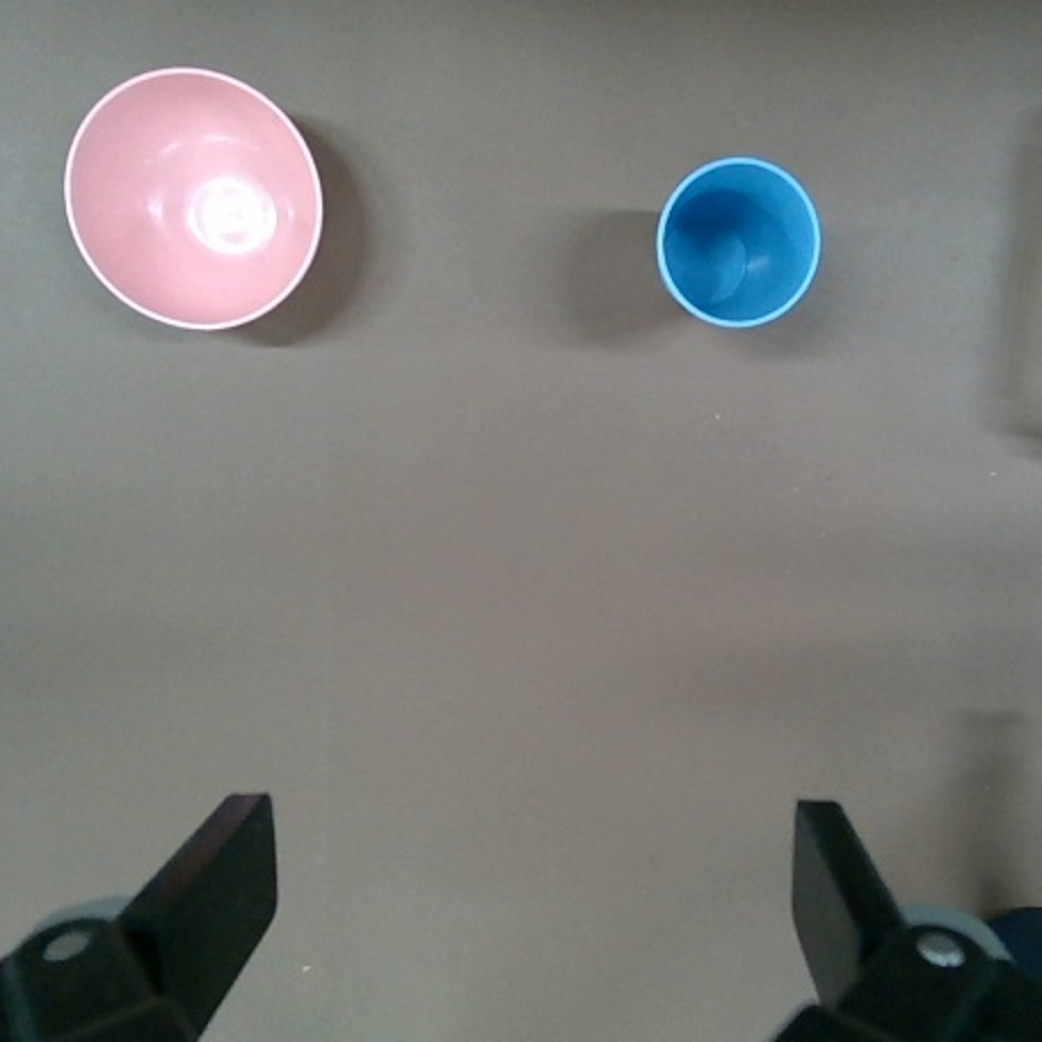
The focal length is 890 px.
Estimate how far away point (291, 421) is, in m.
0.550
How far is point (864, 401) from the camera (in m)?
0.570
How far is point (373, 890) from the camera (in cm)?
60.6
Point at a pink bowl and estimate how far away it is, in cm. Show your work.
Position in the image: (193, 195)
Endpoints: (193, 69), (193, 327)
Size in pixels = 327 - 69 = 258 px
Physical size: about 13.8 cm
Depth = focal length * physical size / size in pixels = 890 * 13.8 / 258 = 47.6 cm
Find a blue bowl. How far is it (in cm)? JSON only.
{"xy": [741, 225], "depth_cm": 52.7}
